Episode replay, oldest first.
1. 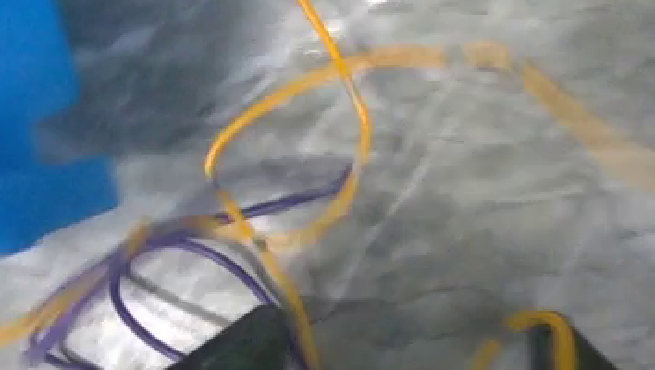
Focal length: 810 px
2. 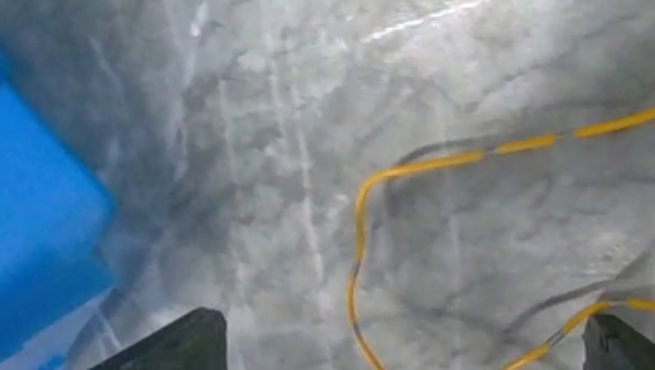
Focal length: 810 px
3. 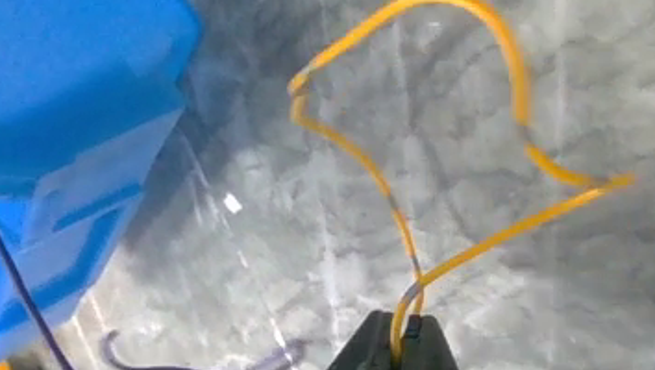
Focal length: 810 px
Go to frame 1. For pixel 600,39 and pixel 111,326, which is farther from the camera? Pixel 111,326 is further.
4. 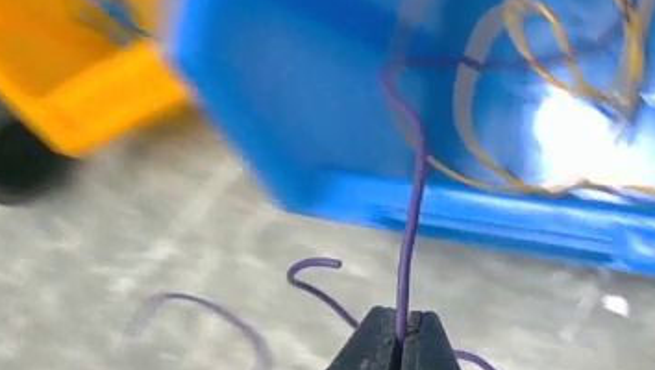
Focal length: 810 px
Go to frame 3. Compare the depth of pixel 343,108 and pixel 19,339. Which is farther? That's pixel 19,339.
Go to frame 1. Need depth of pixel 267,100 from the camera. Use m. Around 0.152 metres.
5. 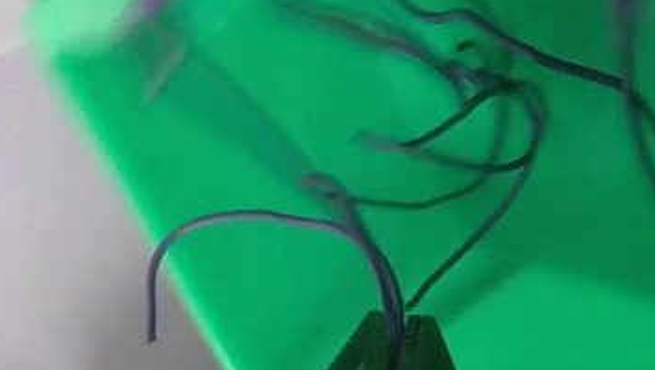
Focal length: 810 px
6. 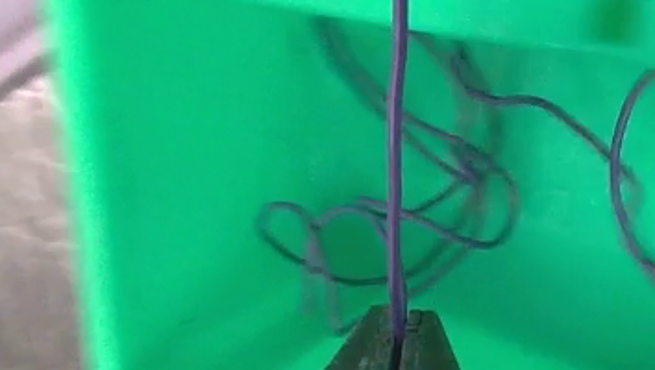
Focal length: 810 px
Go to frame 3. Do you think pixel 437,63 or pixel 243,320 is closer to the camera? It looks like pixel 437,63 is nearer.
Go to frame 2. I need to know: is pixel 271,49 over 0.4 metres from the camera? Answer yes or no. no
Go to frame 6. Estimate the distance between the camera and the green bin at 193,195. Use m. Its depth is about 0.209 metres.
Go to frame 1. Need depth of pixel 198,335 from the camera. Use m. 0.160 metres or so.
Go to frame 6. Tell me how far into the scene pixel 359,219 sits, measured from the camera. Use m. The camera is 0.236 metres from pixel 359,219.
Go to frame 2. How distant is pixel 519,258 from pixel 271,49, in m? Estimated: 0.064 metres.
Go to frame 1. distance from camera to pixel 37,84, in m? Pixel 37,84 sits about 0.132 metres away.
